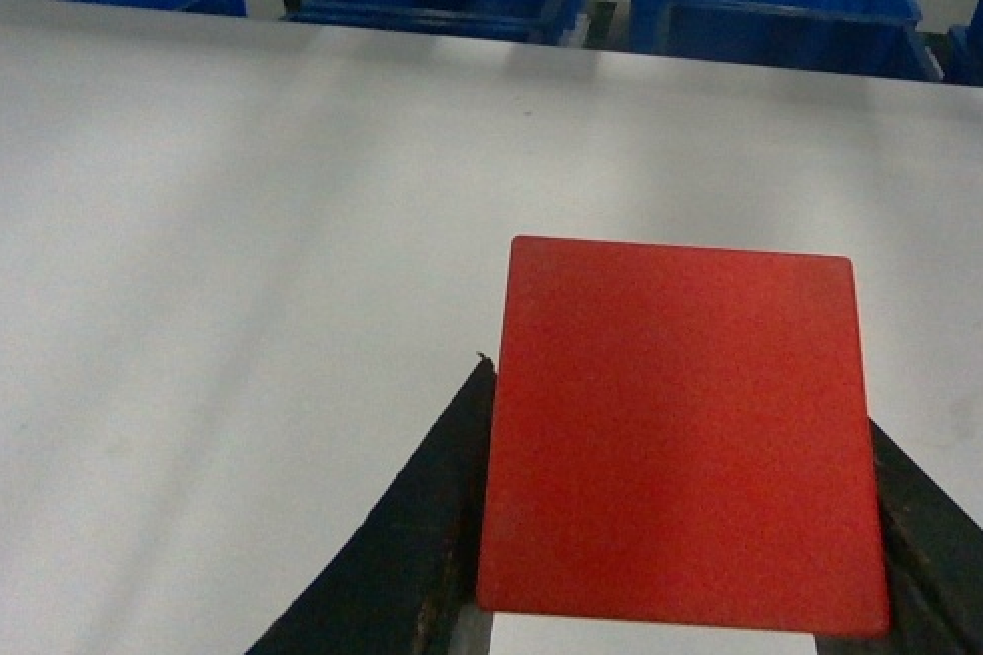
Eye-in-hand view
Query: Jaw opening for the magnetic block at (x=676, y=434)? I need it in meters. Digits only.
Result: 0.035
